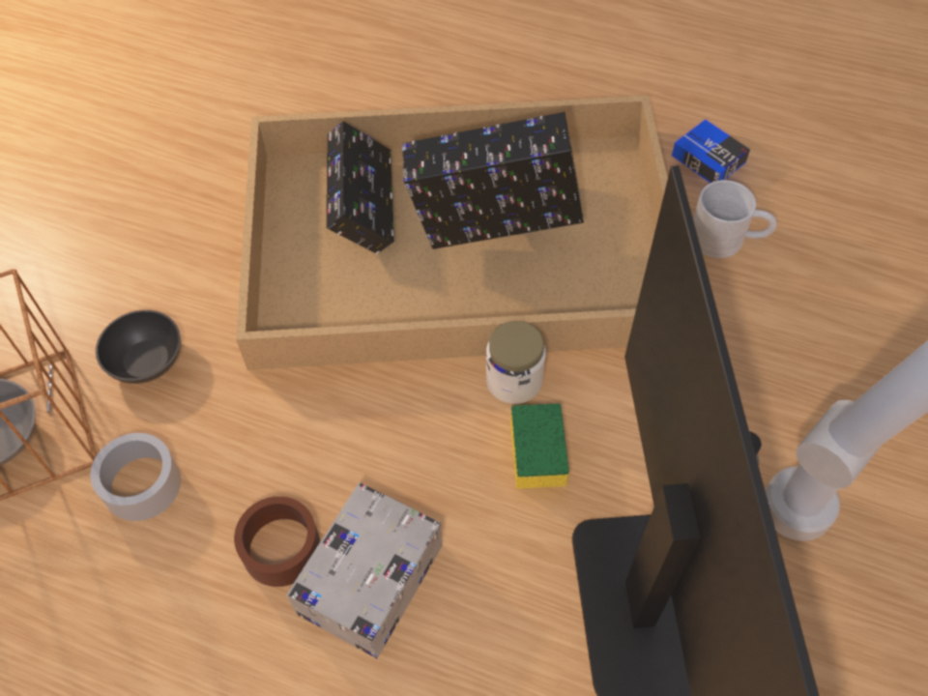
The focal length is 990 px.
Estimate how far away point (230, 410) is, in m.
1.299
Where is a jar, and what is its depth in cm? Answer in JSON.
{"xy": [515, 362], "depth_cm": 122.4}
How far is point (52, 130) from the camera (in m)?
1.576
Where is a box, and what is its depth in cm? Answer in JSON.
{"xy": [359, 188], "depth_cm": 140.5}
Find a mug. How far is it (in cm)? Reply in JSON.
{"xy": [729, 208], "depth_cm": 144.1}
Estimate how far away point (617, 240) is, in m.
1.443
